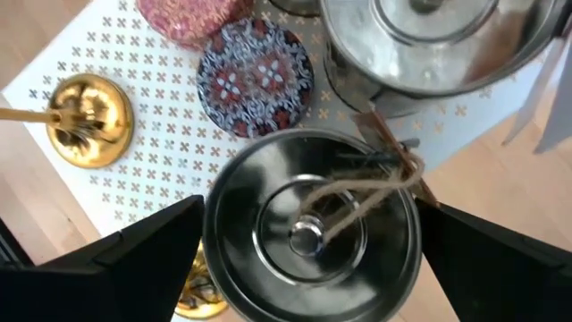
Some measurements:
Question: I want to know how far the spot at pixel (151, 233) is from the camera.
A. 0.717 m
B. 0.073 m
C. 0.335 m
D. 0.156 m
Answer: B. 0.073 m

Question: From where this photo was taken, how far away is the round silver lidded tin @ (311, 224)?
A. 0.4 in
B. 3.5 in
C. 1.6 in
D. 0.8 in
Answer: B. 3.5 in

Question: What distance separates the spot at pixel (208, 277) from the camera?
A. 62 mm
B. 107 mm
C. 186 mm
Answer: C. 186 mm

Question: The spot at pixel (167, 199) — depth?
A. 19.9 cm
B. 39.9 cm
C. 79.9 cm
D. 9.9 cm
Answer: A. 19.9 cm

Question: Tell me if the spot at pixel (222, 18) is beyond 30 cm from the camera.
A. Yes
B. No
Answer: B. No

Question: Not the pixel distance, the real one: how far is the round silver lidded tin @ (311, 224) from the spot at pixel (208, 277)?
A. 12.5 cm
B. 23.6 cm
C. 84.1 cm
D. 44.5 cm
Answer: A. 12.5 cm

